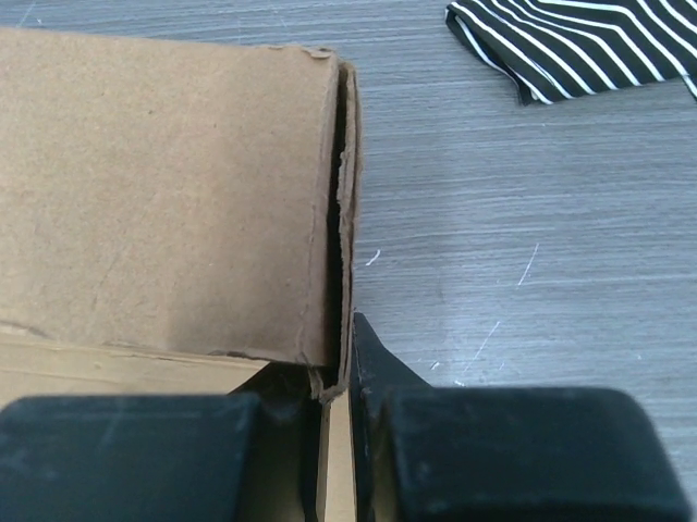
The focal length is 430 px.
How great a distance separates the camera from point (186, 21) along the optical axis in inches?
10.78

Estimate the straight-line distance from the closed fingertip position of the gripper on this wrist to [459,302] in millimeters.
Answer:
126

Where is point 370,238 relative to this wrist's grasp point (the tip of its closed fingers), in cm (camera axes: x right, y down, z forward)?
(1.9, -3.4, 10.9)

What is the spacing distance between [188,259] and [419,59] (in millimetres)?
235

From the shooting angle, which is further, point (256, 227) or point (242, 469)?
point (256, 227)

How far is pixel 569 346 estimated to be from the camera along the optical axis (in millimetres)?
250

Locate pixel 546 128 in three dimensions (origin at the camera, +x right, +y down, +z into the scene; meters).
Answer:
(0.127, -0.085, 0.264)

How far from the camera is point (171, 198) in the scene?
0.319 feet

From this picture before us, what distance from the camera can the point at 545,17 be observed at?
25.3 cm

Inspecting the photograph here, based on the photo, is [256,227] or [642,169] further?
[642,169]

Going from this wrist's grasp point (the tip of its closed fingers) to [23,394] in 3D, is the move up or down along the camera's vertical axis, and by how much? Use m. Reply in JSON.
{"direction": "down", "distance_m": 0.058}

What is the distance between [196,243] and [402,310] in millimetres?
177

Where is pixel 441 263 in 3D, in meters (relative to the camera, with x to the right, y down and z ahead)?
(0.059, -0.001, 0.256)

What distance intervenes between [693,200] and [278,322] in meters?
0.289

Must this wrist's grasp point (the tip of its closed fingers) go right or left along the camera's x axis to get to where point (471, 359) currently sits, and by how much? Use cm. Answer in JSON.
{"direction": "right", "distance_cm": 7.7}

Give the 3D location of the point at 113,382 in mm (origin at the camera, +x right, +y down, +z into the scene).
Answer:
(-136, 69, 253)

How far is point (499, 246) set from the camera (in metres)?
0.257

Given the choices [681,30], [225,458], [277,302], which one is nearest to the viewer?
[225,458]

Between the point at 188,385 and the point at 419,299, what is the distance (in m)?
0.145

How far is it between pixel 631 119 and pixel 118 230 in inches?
11.68

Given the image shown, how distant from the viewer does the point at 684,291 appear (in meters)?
0.253

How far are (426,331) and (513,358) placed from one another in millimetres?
53

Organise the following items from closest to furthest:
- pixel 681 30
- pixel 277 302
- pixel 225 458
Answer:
pixel 225 458 → pixel 277 302 → pixel 681 30

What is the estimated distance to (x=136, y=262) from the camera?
9.3 centimetres

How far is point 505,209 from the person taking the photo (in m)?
0.259

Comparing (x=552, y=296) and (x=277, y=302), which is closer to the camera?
(x=277, y=302)

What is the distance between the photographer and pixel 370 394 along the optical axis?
2.99 inches
